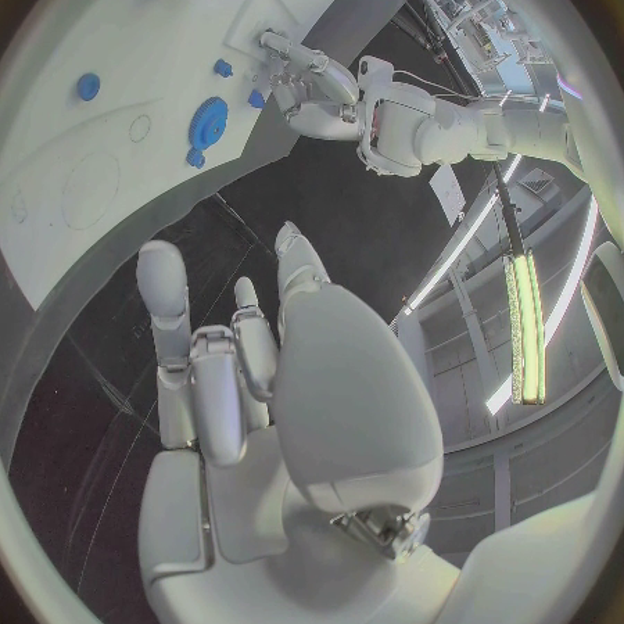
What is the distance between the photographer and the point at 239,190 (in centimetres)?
84.8

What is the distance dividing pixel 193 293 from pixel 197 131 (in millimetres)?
632

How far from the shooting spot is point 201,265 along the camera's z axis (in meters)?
0.70

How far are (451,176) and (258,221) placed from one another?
49.46 inches

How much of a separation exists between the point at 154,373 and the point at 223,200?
72.8 centimetres

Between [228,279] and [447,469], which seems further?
[447,469]

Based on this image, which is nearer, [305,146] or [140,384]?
[140,384]

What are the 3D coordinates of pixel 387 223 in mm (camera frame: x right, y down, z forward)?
(455, -420, 1024)

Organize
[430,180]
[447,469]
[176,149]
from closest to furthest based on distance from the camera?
[176,149]
[430,180]
[447,469]

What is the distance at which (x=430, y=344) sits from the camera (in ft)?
8.39

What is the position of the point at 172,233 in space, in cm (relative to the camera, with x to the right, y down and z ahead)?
(-55.2, -25.2, 59.2)

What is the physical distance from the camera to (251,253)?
863 mm

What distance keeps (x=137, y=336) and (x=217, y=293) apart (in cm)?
35.7

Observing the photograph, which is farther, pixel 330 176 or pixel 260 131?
pixel 330 176

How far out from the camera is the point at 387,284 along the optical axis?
3.823 feet

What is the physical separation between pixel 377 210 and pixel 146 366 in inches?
49.83

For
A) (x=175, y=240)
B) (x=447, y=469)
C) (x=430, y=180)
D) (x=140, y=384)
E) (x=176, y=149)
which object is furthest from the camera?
(x=447, y=469)

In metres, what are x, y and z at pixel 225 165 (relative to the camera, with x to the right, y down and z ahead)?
(-0.169, -0.234, 0.303)

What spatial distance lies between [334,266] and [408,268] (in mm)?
507

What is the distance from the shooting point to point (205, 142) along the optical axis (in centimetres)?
17.6

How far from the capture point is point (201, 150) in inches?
7.33

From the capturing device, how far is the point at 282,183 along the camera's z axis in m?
0.88

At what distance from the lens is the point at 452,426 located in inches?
75.46
